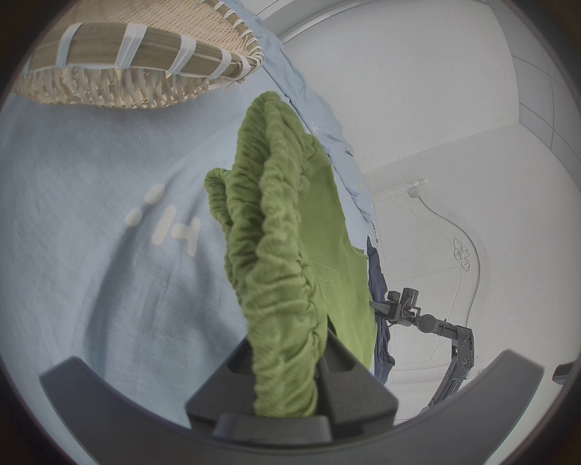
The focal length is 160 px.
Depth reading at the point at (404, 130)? I'd estimate 1.178 meters.
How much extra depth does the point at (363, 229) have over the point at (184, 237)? 0.620 meters farther.
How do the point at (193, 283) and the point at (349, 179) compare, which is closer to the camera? The point at (193, 283) is nearer the lens.
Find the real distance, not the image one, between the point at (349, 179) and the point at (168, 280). Just about 0.702 meters.
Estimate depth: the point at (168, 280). About 0.075 meters from the camera.
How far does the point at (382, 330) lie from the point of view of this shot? Its depth is about 0.544 meters.
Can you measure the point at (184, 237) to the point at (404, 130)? It comes to 1.923 meters.
